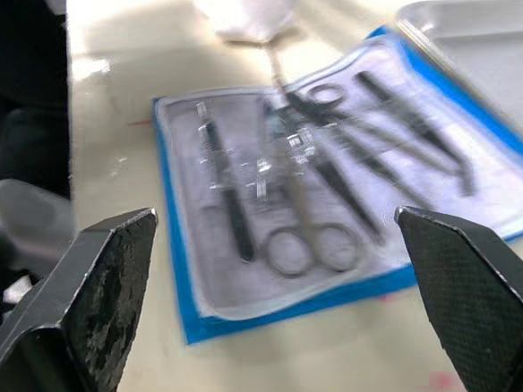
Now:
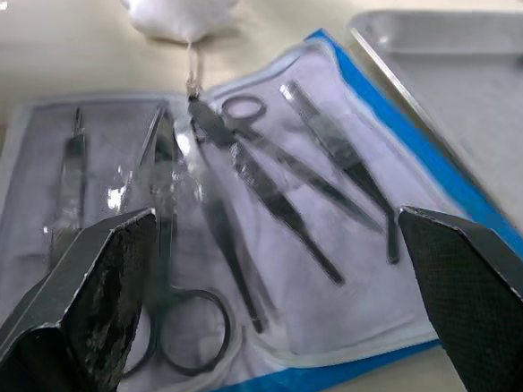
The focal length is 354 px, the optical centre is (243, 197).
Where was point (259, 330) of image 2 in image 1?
[379, 245]
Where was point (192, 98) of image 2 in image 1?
[281, 89]
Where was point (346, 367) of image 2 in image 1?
hidden
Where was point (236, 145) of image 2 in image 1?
[330, 123]
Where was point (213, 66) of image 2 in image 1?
[287, 60]
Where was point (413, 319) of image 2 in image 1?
hidden
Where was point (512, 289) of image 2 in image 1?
on the gripper
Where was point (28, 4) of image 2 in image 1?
[117, 20]
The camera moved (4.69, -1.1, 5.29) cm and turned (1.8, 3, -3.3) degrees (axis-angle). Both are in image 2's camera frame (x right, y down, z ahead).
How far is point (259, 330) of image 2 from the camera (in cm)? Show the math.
Match in image 1: (379, 245)
Lens distortion: small
With the camera's turn undone = (379, 245) rotated by (-1.8, -3, 3.3) degrees = (356, 263)
Disparity in x = 356 - 259 = 97 px
Pixels from centre = 356 - 243 = 113 px
Depth = (focal length * move right - pixels from centre * move ahead) / disparity = (354 * 4.69 - 113 * 5.29) / 97 = (1660.26 - 597.77) / 97 = 1062.49 / 97 = 11.0 cm
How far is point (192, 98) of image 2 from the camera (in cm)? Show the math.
Match in image 1: (281, 89)
Lens distortion: small
With the camera's turn undone = (281, 89) rotated by (-1.8, -3, 3.3) degrees = (268, 103)
Disparity in x = 268 - 192 = 76 px
Pixels from centre = 268 - 243 = 25 px
Depth = (focal length * move right - pixels from centre * move ahead) / disparity = (354 * 4.69 - 25 * 5.29) / 76 = (1660.26 - 132.25) / 76 = 1528.01 / 76 = 20.1 cm
